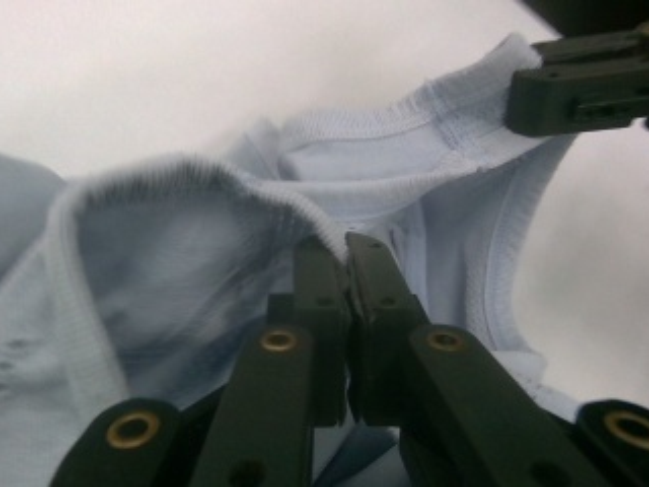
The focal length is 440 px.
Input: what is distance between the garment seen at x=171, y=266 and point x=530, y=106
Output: 12.5 cm
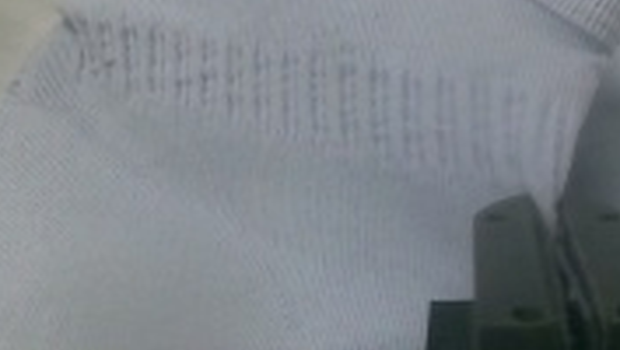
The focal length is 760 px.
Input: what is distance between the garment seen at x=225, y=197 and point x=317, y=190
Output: 2.0 cm
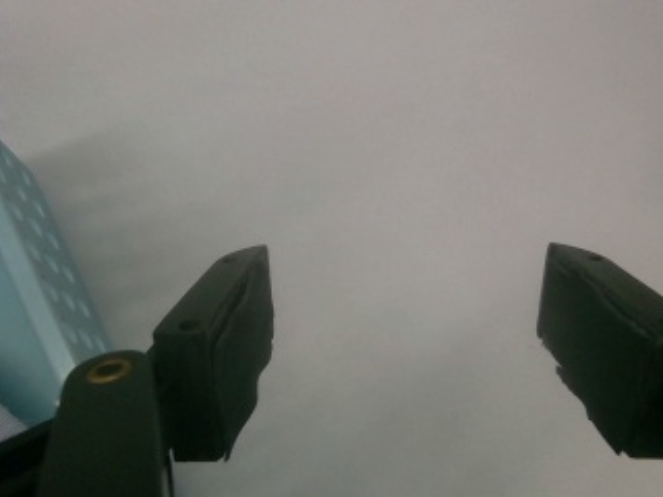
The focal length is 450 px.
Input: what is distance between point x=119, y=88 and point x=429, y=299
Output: 18.6 cm
